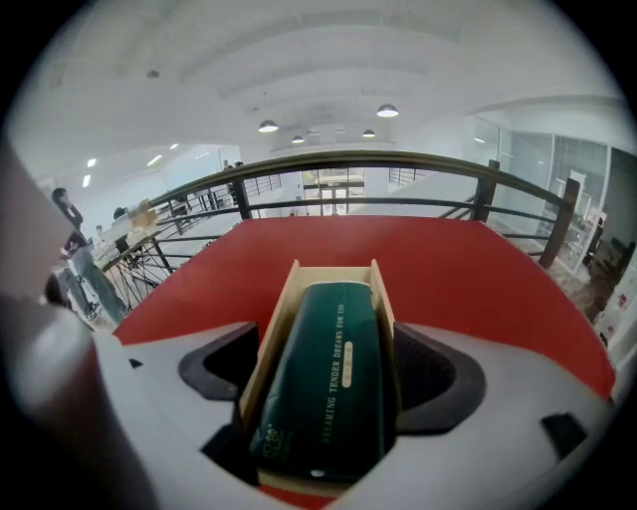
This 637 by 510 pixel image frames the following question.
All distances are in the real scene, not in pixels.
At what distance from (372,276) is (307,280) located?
9.9 centimetres

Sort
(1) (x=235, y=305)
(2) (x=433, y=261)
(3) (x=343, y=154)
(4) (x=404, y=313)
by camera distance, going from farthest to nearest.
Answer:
(3) (x=343, y=154) > (2) (x=433, y=261) > (1) (x=235, y=305) > (4) (x=404, y=313)

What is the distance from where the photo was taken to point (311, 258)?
385mm

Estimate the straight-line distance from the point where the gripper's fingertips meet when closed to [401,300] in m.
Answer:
0.21

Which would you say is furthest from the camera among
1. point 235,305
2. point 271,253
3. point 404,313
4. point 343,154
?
point 343,154

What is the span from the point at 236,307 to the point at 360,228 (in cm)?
44.8

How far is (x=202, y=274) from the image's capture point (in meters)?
0.35

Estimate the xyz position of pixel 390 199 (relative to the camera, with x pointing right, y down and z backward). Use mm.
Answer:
(376, -269, -740)

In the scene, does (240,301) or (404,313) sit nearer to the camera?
(404,313)

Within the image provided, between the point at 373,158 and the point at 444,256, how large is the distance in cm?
52.3

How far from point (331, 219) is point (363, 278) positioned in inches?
17.13

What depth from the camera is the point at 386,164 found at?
2.034ft

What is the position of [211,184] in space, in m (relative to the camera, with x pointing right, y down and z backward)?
(-0.672, -0.399, -0.754)

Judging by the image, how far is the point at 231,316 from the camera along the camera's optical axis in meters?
0.24

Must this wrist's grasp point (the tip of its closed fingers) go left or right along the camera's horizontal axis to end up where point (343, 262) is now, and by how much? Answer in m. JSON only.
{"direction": "right", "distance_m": 0.063}

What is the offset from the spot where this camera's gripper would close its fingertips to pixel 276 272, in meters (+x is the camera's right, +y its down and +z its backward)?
(-0.100, 0.002, -0.239)

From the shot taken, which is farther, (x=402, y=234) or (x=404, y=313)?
(x=402, y=234)

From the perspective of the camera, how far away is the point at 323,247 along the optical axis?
0.43m

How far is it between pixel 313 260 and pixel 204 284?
287 mm

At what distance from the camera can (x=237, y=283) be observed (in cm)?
31.7

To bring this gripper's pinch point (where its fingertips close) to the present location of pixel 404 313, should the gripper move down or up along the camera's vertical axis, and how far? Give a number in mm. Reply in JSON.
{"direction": "down", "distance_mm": 55}

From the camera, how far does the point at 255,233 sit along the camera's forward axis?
56.6 cm

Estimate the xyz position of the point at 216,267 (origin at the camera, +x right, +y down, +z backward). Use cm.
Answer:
(-30.1, 5.2, -37.7)

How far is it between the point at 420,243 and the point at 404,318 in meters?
0.29

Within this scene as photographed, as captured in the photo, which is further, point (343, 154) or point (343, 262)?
point (343, 154)

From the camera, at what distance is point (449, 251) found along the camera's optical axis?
35.7 centimetres

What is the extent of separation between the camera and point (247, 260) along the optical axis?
0.40 meters
